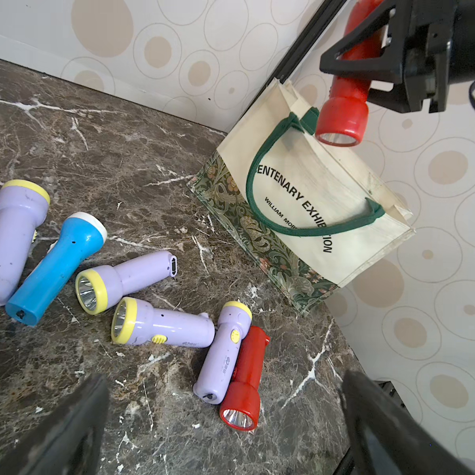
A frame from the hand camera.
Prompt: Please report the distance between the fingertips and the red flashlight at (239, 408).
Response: Approx. 9.4 inches.

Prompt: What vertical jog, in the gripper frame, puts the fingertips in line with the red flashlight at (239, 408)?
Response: 8.1 inches down.

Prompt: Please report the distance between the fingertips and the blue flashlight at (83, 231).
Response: Approx. 10.2 inches.

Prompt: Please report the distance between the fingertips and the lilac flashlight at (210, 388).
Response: Approx. 9.0 inches.

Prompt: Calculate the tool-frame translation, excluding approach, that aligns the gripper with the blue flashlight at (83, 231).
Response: 6.1 inches to the left; 1.6 inches down.

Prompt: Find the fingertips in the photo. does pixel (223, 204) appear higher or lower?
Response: Higher.

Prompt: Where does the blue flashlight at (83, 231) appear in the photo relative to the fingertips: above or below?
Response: Above.

